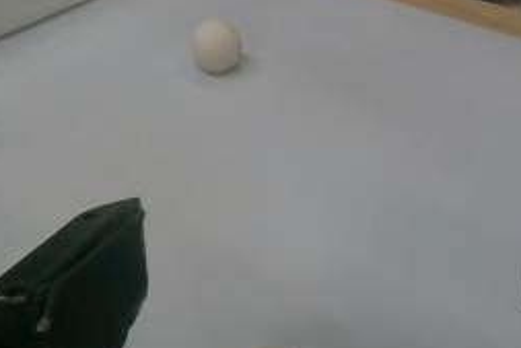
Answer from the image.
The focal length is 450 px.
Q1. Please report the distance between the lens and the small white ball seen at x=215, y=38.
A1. about 34.3 cm

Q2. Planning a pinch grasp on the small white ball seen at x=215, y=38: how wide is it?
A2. about 3.7 cm

